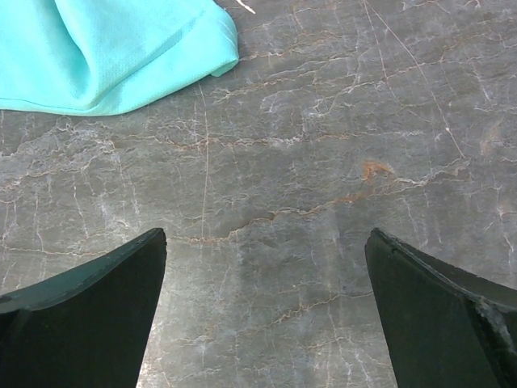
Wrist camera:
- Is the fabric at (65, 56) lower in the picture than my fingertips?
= no
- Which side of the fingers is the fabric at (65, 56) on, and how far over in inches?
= left by 4.9
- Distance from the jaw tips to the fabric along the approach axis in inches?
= 4.7
